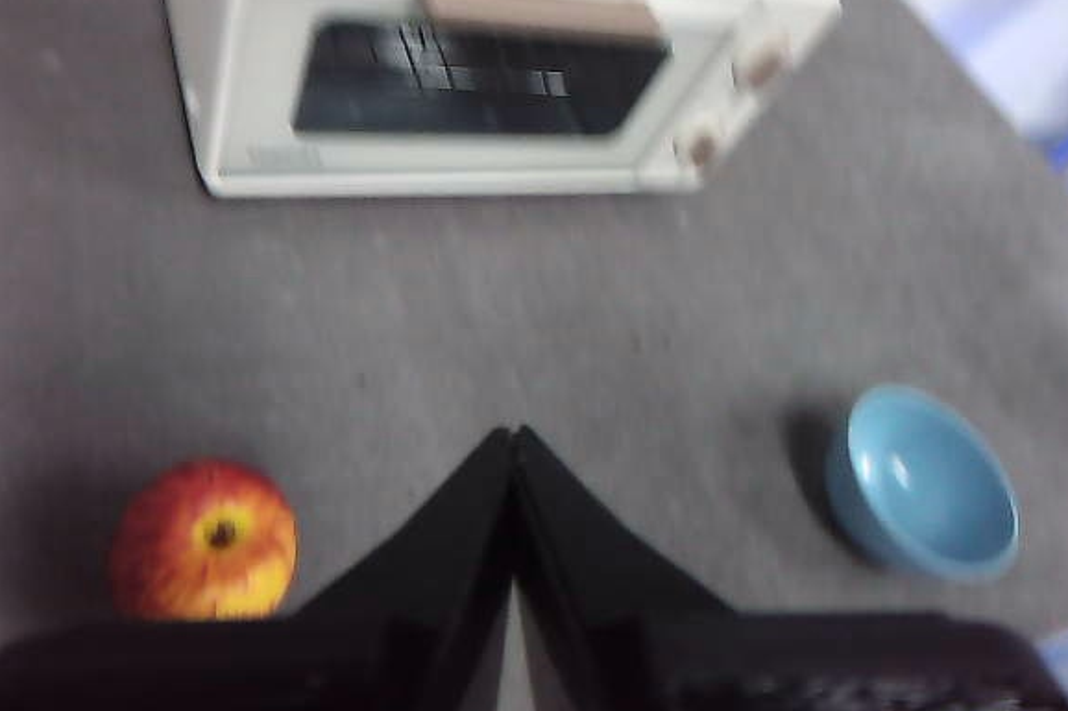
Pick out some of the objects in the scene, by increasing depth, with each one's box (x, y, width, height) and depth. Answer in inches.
red apple: [109, 460, 188, 161], 13.2 in
blue bowl: [826, 386, 194, 194], 22.1 in

